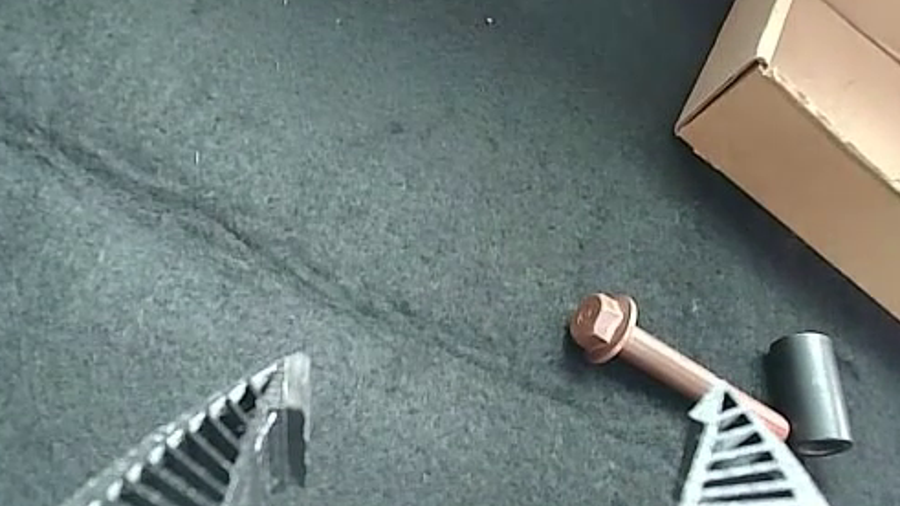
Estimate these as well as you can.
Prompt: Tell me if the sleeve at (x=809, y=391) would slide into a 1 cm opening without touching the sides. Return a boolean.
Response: False

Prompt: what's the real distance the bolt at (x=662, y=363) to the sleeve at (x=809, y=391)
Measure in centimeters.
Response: 6 cm

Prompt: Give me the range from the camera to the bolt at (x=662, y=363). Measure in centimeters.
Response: 27 cm

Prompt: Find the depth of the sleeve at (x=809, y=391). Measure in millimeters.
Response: 292 mm

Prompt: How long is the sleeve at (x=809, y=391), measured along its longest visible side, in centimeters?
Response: 4 cm

